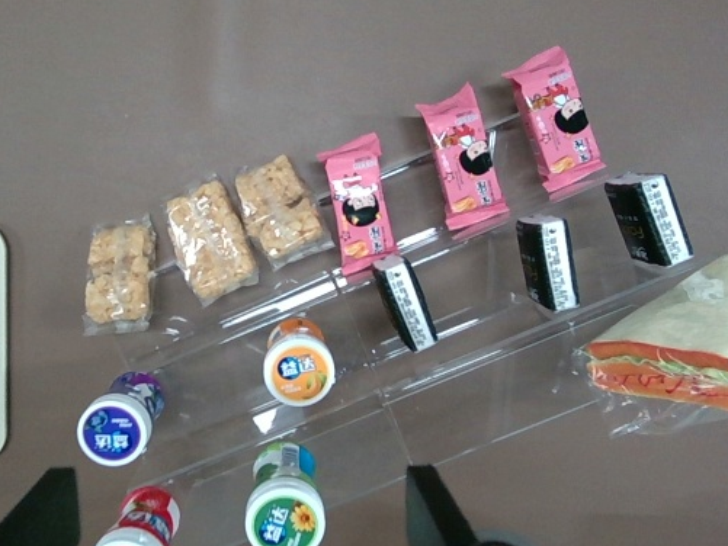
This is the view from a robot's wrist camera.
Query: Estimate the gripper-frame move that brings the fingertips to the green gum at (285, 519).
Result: right by 0.011 m, down by 0.137 m and forward by 0.208 m
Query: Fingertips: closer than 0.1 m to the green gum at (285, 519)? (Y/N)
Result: N
